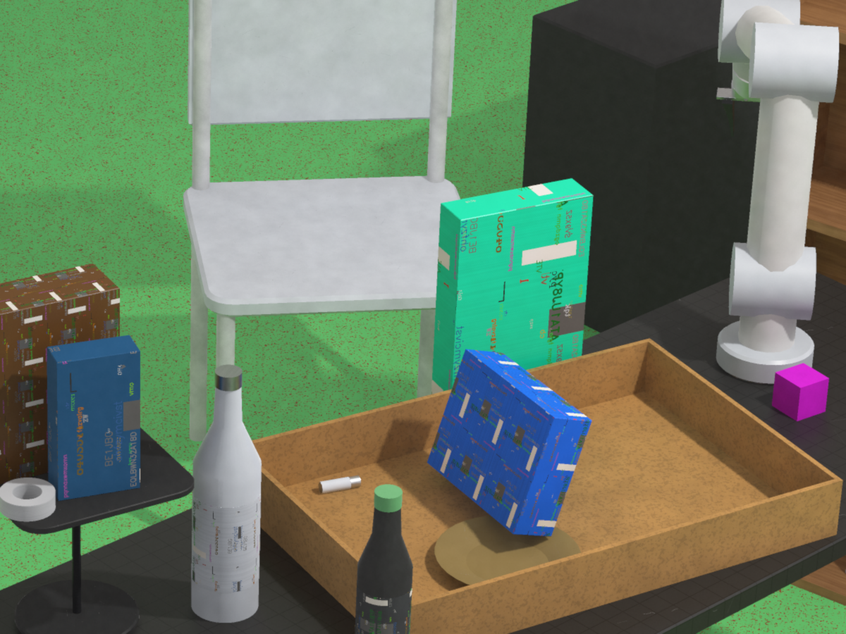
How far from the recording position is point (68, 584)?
377.1cm

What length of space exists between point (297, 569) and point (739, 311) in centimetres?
75.4

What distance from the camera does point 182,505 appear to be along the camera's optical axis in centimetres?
531.7

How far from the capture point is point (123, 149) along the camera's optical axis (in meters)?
6.51

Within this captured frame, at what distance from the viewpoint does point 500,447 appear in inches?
152.96

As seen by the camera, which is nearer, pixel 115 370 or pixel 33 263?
pixel 115 370

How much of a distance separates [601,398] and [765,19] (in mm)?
556

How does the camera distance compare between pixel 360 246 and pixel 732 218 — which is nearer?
pixel 360 246

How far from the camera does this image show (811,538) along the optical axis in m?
3.93

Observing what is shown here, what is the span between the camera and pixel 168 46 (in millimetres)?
6972

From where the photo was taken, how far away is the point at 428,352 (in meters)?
5.49

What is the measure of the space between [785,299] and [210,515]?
3.048ft

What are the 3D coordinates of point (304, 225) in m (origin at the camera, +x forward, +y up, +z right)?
(5.193, 0.144, -0.184)

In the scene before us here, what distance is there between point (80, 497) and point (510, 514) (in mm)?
549

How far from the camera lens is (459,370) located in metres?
3.96

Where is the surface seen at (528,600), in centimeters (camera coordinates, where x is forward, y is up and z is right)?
(372.7, -31.8, 11.8)

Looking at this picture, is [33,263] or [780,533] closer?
[780,533]

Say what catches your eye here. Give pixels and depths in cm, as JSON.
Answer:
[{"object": "bottle", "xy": [385, 570], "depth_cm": 356.0}]
